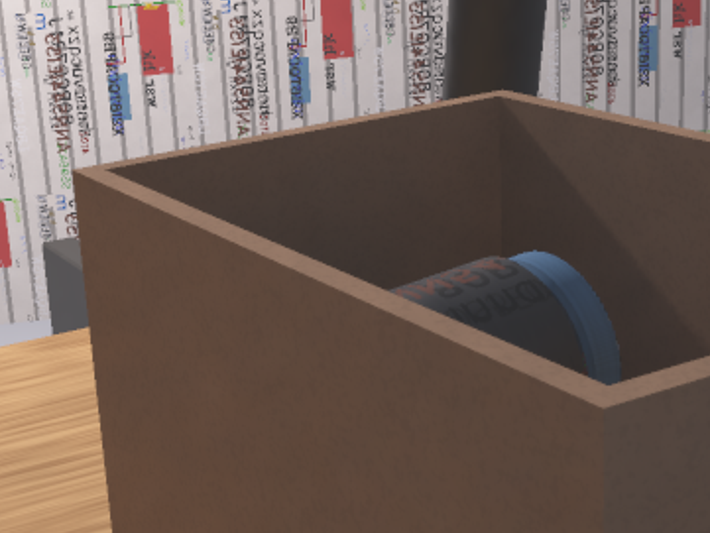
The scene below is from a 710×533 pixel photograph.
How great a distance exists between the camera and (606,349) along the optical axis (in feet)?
1.816

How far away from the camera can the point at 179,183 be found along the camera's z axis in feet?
1.975

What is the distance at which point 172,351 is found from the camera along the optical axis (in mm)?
539

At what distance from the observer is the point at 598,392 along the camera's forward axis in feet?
1.150

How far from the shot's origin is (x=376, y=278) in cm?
66.1
